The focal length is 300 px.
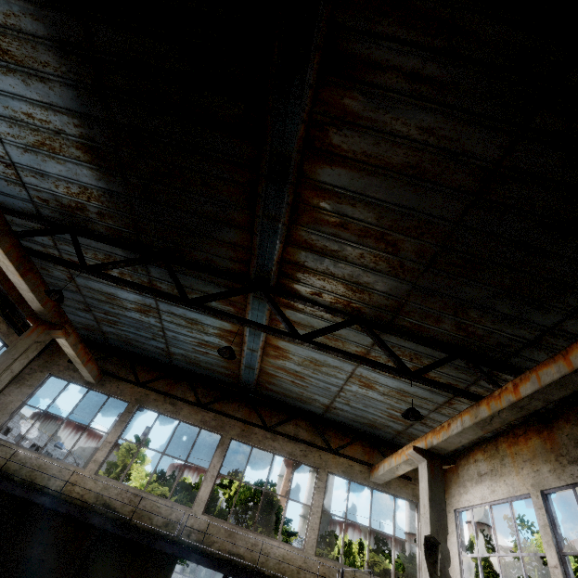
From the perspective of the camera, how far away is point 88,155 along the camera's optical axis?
6804 millimetres

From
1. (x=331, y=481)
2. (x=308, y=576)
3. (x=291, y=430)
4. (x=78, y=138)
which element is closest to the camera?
(x=78, y=138)

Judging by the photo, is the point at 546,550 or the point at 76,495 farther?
the point at 76,495

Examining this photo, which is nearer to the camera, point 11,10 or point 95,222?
point 11,10

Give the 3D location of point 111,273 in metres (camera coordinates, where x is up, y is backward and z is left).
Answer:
(0.52, -9.76, 5.80)

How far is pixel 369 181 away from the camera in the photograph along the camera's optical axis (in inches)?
220

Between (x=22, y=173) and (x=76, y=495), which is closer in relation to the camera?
(x=22, y=173)

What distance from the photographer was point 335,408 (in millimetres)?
12338

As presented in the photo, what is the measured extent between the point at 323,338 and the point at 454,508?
858 cm

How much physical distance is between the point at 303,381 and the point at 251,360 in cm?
219

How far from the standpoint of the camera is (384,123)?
490 centimetres

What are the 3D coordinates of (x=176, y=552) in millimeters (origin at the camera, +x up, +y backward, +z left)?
(-6955, -7790, 2952)

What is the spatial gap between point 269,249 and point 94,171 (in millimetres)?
4520

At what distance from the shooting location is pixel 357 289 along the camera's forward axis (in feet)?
24.7

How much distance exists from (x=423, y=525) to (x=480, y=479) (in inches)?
163

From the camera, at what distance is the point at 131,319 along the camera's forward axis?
1160cm

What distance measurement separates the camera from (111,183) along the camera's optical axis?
23.6ft

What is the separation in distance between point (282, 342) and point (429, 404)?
5440 millimetres

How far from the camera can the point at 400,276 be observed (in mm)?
6858

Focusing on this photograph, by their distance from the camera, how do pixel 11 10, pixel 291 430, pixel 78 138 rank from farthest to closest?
pixel 291 430 > pixel 78 138 > pixel 11 10

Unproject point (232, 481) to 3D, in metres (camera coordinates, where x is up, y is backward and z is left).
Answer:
(-16.23, -24.96, 4.74)

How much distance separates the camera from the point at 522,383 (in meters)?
5.95

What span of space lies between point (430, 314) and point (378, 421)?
6.69 meters
